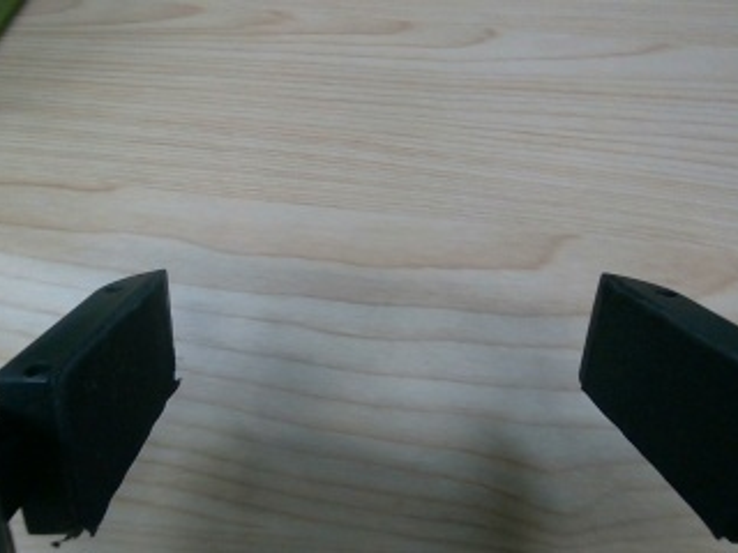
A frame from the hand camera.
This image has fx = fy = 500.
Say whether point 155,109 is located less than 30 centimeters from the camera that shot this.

yes

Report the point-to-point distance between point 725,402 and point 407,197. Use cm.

9.8 centimeters

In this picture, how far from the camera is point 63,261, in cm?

13.1 centimeters

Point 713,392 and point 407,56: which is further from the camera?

point 407,56

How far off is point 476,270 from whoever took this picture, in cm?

14.0 centimeters

